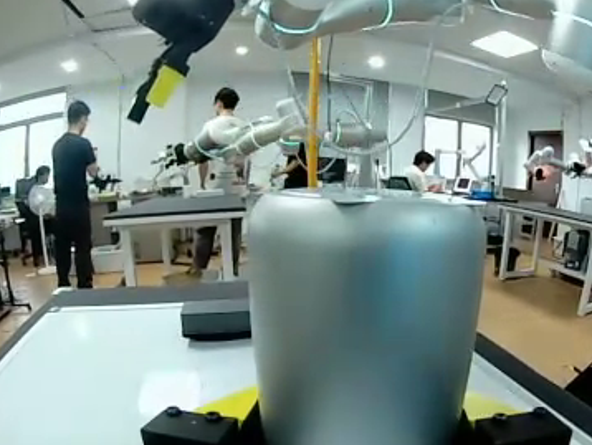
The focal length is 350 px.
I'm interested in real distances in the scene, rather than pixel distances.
Question: Please compute the straight-line distance between the spot at 419,397 and the spot at 577,4.
Answer: 55.2 centimetres.

Question: Please compute the straight-line distance between the spot at 133,280 and the probe at 362,424.
Answer: 173.9 centimetres.

Question: Please compute the straight-line distance between the spot at 301,402 and the spot at 123,353.
Answer: 36.6 centimetres.

Question: Please compute the straight-line distance between the spot at 356,90 and the spot at 541,267.
Answer: 351.4 centimetres.

Question: closest to cam between the spot at 301,402 and the spot at 577,4?
Answer: The spot at 301,402.

